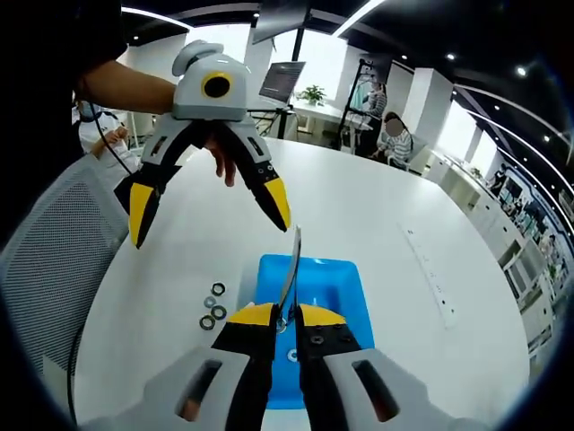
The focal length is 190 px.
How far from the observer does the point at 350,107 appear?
158.8 cm

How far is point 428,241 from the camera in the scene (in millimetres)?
395

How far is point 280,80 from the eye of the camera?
752 mm

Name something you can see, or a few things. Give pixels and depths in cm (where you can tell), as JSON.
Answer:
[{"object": "blue container", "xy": [336, 287], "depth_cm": 24.8}, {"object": "tweezers", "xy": [293, 268]}]

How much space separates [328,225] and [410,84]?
4722mm

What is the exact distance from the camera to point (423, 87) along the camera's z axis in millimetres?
2413

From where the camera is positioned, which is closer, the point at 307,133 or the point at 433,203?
the point at 433,203

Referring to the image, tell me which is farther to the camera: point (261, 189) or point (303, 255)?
point (303, 255)

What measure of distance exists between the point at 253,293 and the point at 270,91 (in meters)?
0.961

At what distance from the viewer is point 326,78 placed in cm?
315.5

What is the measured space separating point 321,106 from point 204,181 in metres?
3.034

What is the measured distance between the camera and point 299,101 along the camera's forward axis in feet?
8.425

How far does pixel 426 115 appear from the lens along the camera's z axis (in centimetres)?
267.3

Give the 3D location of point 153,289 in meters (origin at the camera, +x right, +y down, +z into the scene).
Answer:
(-0.180, 0.094, 0.195)

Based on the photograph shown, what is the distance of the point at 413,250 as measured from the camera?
35.6cm

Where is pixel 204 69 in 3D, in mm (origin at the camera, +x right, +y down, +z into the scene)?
(-70, -126, 110)

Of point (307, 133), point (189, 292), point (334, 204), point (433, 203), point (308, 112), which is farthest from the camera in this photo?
point (307, 133)

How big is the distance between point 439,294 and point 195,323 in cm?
42.4
